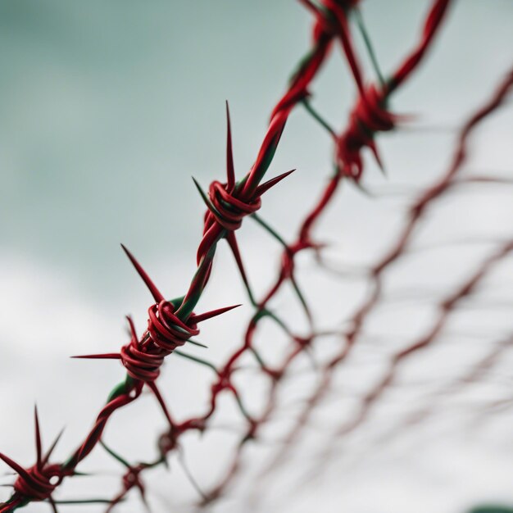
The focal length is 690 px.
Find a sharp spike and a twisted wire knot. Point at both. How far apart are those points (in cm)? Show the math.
Sharp spike: at (229, 154), depth ≈ 14.4 cm
Twisted wire knot: at (363, 131), depth ≈ 16.6 cm
Gap in the image plane ≈ 3.3 cm
Depth gap = 16.6 - 14.4 = 2.2 cm
Straight-line distance = sqrt(gap in the image plane^2 + depth gap^2) = sqrt(3.3^2 + 2.2^2) = 4.0 cm
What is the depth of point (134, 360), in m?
0.160
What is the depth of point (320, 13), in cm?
13.9
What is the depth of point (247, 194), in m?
0.147
